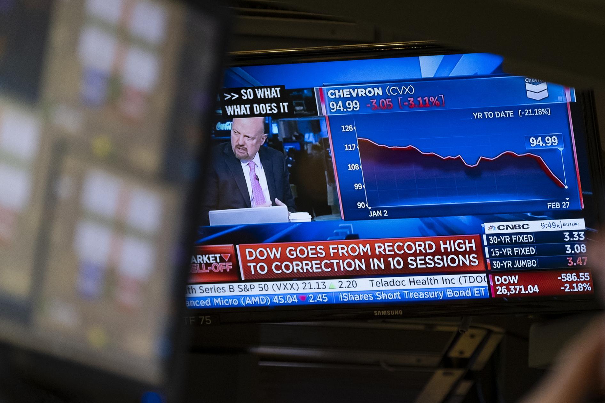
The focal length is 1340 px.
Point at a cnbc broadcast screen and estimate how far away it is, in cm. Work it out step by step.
Pixel: (394, 189)
Opposite edges: (205, 192), (599, 182)
Apparent span = √((599 - 205)² + (192 - 182)²) = 394 px
True span ≈ 76.6 cm
Depth = focal length × true span / apparent span = 1340 × 76.6 / 394 = 260.5 cm
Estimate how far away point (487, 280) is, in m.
2.594
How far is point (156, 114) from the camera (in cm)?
156.3
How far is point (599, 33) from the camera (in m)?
1.715
